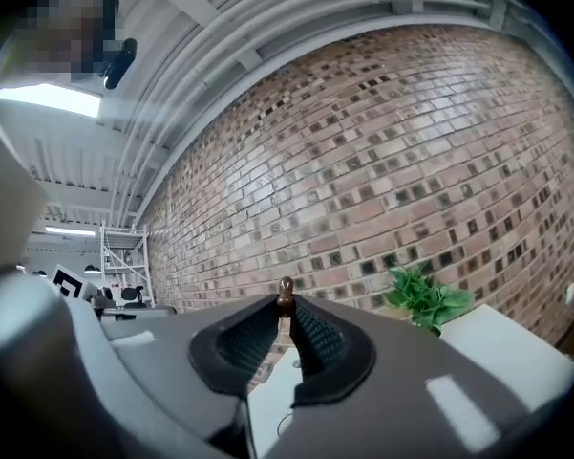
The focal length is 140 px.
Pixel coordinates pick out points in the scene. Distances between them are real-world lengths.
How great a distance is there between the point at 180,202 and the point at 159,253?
0.695m

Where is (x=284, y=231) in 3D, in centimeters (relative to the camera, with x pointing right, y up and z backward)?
(-1.2, -1.0, -58.0)

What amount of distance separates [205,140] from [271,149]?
2.406ft

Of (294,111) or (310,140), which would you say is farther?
(294,111)

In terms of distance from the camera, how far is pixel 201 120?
3.398 ft

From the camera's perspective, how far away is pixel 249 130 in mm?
719

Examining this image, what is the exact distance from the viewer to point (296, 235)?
1.815 ft

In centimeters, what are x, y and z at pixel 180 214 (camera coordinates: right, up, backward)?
(-88.2, 11.8, -102.2)

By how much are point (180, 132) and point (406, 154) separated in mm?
2083

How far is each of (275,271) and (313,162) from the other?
1.549ft

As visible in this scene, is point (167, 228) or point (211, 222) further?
point (167, 228)

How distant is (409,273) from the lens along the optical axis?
294mm

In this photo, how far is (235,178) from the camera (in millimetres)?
734

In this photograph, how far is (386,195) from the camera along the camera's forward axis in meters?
0.414

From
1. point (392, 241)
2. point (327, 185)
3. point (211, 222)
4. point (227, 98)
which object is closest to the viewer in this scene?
point (392, 241)

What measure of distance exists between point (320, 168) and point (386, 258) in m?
0.398

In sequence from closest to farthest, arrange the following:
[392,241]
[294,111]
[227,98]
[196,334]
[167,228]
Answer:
[196,334]
[392,241]
[294,111]
[227,98]
[167,228]

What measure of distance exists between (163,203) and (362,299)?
186.1cm

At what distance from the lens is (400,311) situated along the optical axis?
0.366 m

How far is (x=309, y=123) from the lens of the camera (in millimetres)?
553

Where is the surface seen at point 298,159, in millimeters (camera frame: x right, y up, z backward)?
(49, 297, -568)

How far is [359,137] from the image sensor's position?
45.7 centimetres

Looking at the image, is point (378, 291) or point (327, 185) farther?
point (327, 185)
